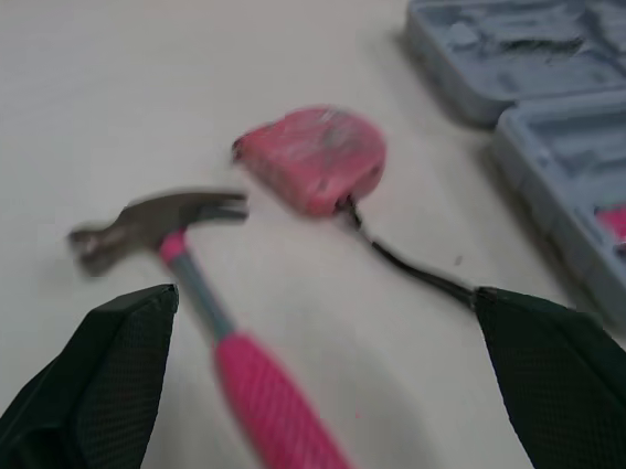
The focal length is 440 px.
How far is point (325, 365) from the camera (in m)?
0.142
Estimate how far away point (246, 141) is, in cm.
19.6
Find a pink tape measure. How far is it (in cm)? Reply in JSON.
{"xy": [320, 157], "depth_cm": 18.6}
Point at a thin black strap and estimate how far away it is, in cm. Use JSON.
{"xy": [443, 284], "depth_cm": 16.2}
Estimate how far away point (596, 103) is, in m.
0.216
